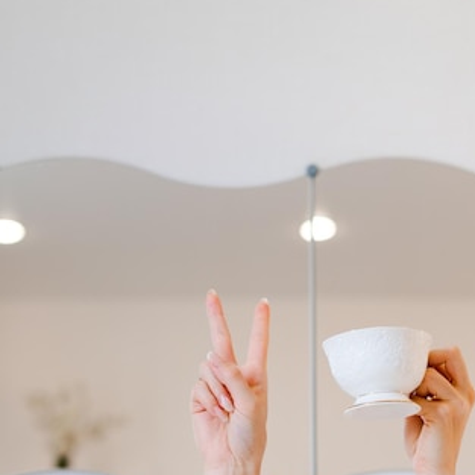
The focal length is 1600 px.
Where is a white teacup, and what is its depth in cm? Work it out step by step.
Location: (380, 368)
Edges: (328, 360), (422, 374)
Span in pixels = √((422 - 328)² + (374 - 360)²) = 95 px
Actual span ≈ 8.5 cm
Depth = focal length × actual span / span in pixels = 1600 × 8.5 / 95 = 143.2 cm
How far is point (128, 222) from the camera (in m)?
1.87
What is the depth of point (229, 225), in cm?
187.0
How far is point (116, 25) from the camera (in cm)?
192.7
